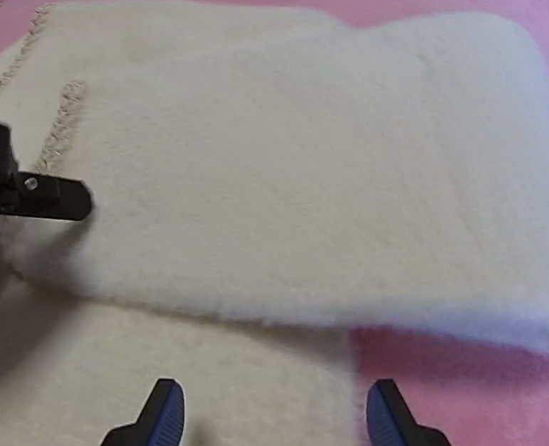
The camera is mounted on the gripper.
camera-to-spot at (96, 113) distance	228 mm
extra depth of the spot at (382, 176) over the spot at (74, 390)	26 mm
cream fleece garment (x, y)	(287, 155)
